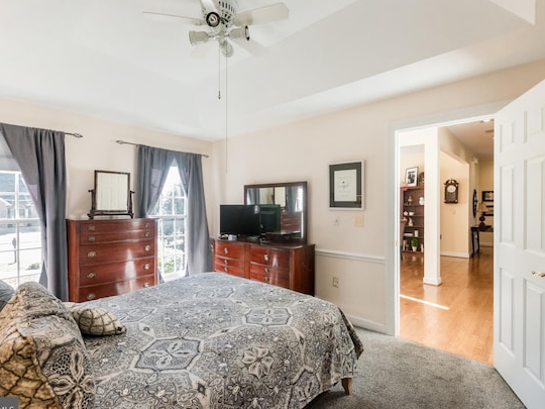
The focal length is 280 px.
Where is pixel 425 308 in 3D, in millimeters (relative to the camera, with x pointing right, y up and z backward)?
(2021, -1374, -3712)

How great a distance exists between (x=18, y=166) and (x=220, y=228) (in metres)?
2.47

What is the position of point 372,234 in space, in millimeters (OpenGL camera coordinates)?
(1124, -338, -3141)

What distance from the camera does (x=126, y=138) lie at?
3999mm

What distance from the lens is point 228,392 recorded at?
4.07 feet

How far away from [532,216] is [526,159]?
15.8 inches

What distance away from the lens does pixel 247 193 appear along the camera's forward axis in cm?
440

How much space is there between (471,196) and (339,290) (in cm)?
606

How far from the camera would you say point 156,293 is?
230 centimetres

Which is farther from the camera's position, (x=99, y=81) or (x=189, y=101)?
(x=189, y=101)

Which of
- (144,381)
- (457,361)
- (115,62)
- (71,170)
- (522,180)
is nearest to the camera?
(144,381)

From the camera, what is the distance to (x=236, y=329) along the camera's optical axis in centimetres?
161

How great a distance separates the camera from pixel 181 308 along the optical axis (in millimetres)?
1961

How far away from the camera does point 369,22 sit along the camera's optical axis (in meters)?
2.19

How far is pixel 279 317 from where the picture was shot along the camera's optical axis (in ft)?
5.86

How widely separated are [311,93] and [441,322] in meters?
3.00

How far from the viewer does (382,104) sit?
3063 mm

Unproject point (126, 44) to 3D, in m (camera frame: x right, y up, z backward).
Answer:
(-1.38, 1.51, -2.64)

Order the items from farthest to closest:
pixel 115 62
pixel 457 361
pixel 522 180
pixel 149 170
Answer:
pixel 149 170, pixel 115 62, pixel 457 361, pixel 522 180

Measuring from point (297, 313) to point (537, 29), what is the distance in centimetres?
248

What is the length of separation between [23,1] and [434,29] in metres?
3.02

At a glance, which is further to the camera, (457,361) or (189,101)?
(189,101)

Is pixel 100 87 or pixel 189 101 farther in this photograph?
pixel 189 101
